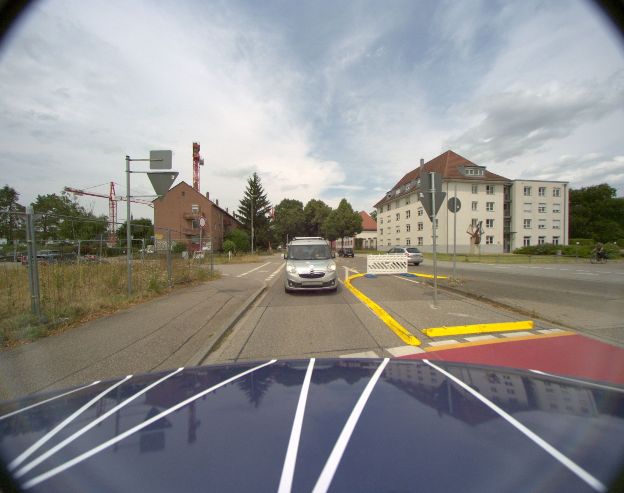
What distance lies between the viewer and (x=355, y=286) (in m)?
8.83

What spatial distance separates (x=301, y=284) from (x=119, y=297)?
4.54m

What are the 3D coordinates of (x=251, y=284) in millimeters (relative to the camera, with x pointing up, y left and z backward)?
(-1560, 2698, -9592)

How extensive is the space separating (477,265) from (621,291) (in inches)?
390

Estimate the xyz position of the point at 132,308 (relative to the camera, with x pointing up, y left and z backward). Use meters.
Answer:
(-1.42, 4.36, -5.28)

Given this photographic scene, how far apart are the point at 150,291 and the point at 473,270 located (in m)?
17.2

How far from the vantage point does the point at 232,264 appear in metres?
21.2

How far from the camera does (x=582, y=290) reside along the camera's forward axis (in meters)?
7.90

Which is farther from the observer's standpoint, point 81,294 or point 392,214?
point 392,214

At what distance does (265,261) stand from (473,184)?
34184mm

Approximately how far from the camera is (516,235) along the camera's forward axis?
3597 cm

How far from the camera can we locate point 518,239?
36.1 meters

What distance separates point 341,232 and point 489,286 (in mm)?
36374

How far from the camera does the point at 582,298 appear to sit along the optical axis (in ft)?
21.6

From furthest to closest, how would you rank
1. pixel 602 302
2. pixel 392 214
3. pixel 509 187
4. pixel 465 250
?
pixel 392 214, pixel 509 187, pixel 465 250, pixel 602 302

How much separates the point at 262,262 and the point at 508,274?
63.8ft

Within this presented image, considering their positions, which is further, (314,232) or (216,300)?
(314,232)

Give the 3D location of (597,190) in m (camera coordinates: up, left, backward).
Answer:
(14.77, -71.92, -55.42)

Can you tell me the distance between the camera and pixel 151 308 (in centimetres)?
555

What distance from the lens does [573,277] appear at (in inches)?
431

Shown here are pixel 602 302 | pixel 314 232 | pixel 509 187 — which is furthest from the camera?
pixel 314 232

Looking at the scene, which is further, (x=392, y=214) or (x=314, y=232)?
(x=314, y=232)

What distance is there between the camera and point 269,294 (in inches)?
309
